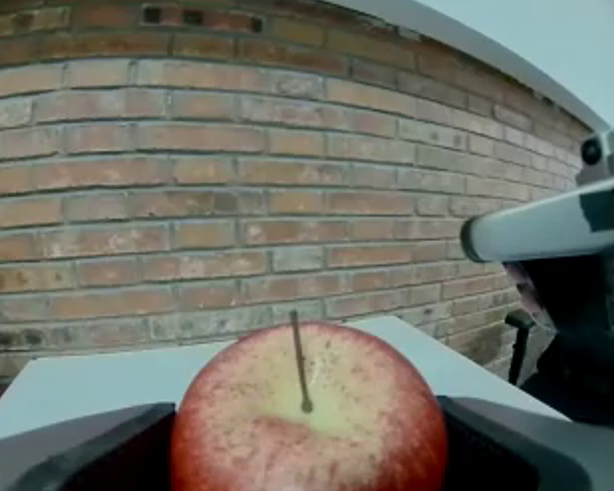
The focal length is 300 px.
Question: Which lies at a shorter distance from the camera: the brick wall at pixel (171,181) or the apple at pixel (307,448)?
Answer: It looks like the apple is nearer.

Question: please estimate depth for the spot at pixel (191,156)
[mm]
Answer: Depth: 485 millimetres.

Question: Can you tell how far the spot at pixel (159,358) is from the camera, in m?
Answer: About 0.474 metres.

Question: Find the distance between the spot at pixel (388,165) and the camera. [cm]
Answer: 63.2 centimetres.

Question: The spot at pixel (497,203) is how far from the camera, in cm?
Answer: About 79.9 centimetres from the camera.

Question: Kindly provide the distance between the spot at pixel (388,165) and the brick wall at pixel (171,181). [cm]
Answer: Roughly 43.5 centimetres in a straight line.

